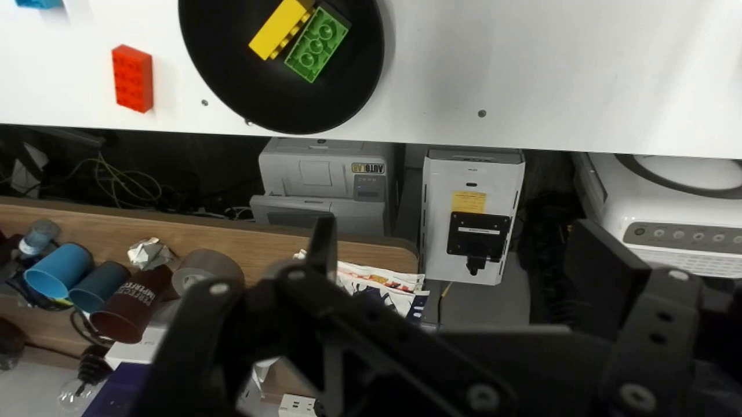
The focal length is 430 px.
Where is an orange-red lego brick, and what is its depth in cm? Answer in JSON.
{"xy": [132, 61], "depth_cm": 43.5}
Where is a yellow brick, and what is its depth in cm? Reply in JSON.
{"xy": [266, 42], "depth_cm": 38.4}
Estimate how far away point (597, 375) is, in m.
0.076
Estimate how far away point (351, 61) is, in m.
0.397
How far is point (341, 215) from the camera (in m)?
1.160
